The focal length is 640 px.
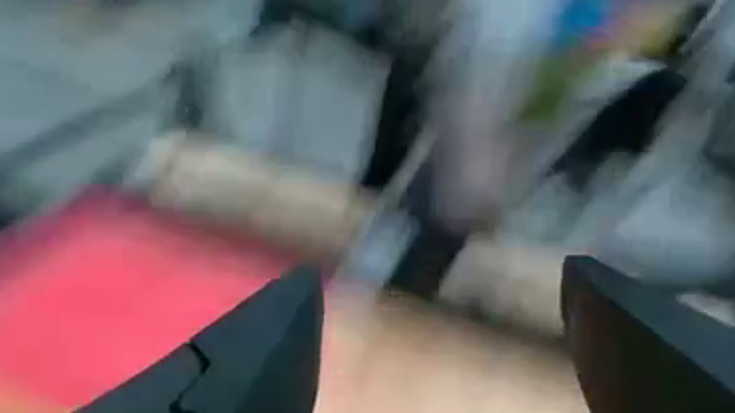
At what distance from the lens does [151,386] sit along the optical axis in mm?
66

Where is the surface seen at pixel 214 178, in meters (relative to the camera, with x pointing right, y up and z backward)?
(-0.194, 0.036, -0.818)

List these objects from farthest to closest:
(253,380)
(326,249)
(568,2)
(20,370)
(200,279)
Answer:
(326,249), (200,279), (20,370), (568,2), (253,380)

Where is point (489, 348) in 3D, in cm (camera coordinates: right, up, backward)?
(12.2, -14.2, -65.0)

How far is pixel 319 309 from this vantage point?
98mm

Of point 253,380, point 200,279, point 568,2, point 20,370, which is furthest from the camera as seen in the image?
point 200,279

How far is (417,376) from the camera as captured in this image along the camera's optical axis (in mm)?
596

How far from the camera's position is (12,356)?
50.9 centimetres

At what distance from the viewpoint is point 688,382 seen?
0.071 meters

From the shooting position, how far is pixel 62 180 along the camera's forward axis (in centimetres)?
237.6

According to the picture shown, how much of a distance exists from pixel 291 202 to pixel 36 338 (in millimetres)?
349

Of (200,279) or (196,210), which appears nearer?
(200,279)

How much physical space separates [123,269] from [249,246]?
136mm

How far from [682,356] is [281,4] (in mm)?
1121

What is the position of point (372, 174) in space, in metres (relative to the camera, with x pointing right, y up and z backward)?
(0.009, 0.053, -1.053)

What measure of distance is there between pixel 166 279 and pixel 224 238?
0.095 metres

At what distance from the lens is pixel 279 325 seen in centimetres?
8.0

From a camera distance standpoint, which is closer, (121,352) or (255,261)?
(121,352)

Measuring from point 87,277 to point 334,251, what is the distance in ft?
0.850

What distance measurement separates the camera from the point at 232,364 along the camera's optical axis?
0.070 metres

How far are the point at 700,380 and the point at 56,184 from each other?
2.559 meters

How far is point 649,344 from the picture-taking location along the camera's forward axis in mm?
78

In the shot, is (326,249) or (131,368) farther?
(326,249)
